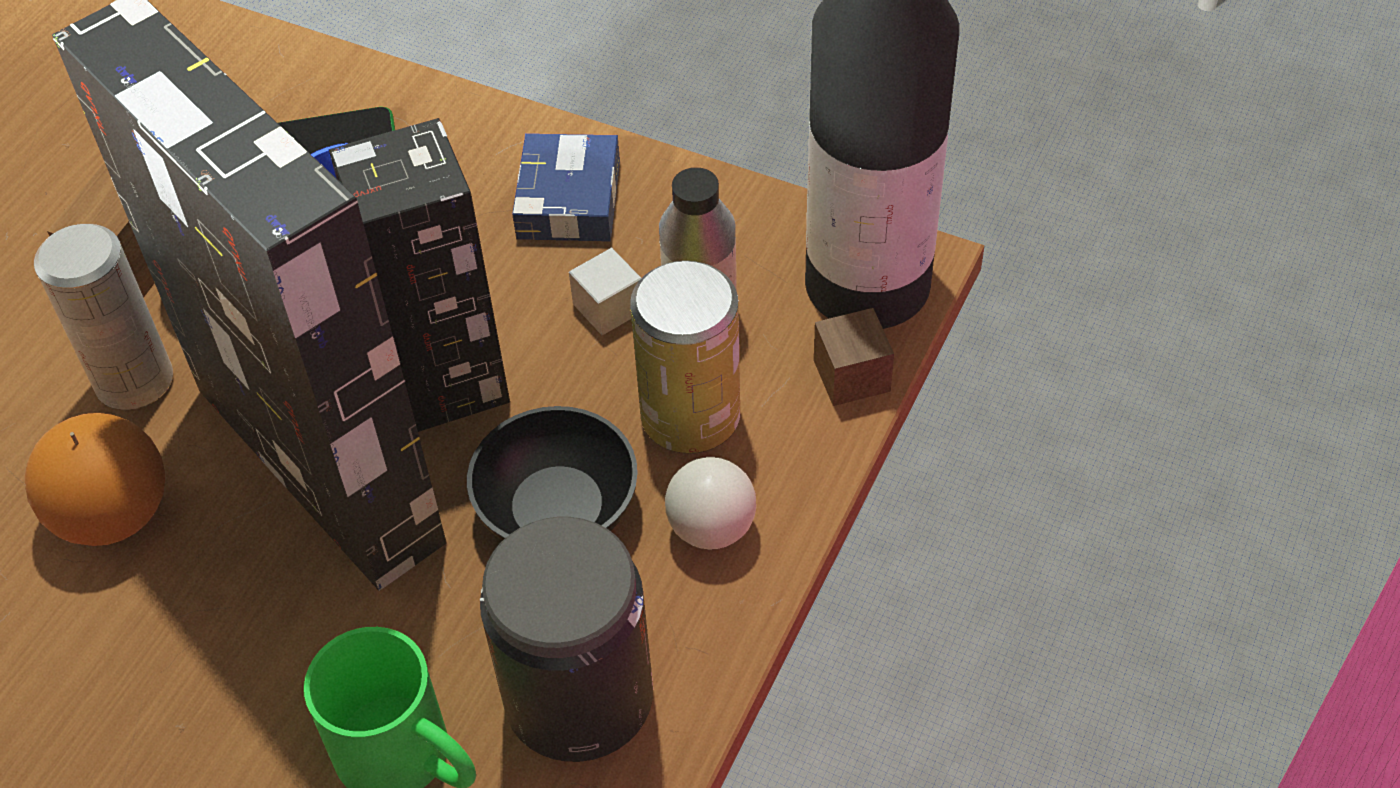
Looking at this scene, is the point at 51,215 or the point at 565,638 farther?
the point at 51,215

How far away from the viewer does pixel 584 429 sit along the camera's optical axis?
115.6 centimetres

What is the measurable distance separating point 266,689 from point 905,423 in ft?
4.327

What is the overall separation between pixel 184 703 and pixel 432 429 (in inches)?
9.39

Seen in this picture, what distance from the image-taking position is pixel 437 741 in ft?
3.193

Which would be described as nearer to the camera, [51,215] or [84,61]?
[84,61]

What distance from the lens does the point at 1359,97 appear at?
102.75 inches

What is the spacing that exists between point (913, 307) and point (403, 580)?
39.0 cm

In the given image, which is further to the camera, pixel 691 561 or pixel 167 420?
pixel 167 420

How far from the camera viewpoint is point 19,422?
1.202 metres

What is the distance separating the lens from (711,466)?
1097 millimetres

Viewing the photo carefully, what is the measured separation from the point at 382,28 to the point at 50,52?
4.490 ft

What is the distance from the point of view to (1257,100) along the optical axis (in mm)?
2612

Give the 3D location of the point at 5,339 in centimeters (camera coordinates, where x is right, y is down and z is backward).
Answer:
(-48.3, -3.8, -124.6)

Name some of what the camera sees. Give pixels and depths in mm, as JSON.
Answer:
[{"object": "bowl", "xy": [552, 470], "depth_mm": 1161}, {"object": "mug", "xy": [372, 698], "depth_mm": 1061}]

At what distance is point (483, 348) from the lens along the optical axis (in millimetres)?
1147

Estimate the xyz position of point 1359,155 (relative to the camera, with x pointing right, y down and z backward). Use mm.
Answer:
(934, -338, -2540)

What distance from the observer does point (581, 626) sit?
37.01 inches
